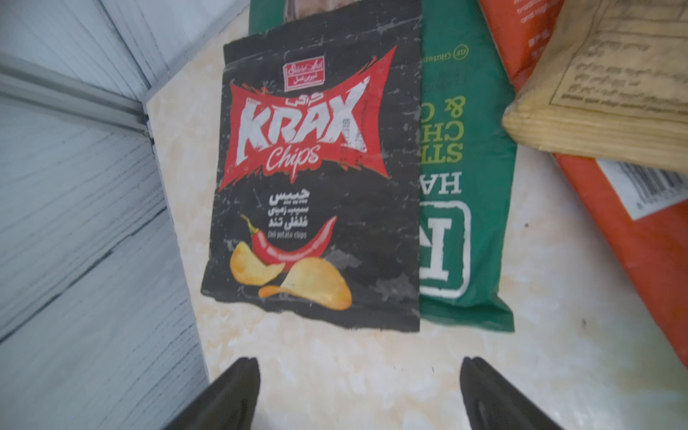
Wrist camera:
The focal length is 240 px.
> Is the arm lined up on the black Krax bag near (x=313, y=185), give or take 33 millimeters? Format: JSON
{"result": false}
> For alignment with the dark green bag near (x=465, y=224), is a rightward move of the end effector required? Format: JSON
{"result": true}
> How close are the fingertips to the mustard-yellow bag near (x=602, y=92), distance-wise, in millimetres? Format: JSON
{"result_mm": 139}
> In tool terms, how much left/right and up/down until the tool tip points at the orange-red bag near (x=632, y=260), in millimetres? Format: JSON Count right and up as positive.
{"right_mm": 118, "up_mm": 31}
> Let me know the depth of the dark green bag near (x=465, y=224). [millimetres] Format: JSON
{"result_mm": 134}
> Tell me the along-axis distance from the gripper's tips to the orange-red bag near (x=632, y=260). [millimetres] Format: JSON
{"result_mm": 22}
